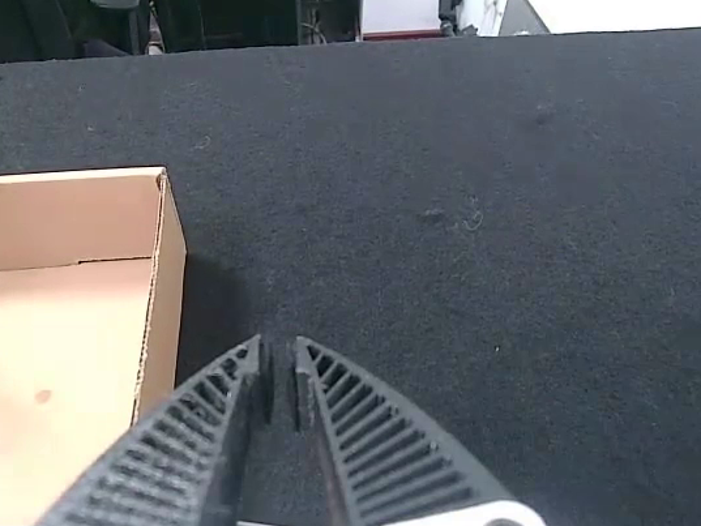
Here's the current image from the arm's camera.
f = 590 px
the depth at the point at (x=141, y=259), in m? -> About 0.256 m
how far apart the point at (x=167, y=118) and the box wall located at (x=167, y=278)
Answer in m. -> About 0.135 m
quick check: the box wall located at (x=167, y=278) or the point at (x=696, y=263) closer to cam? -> The box wall located at (x=167, y=278)
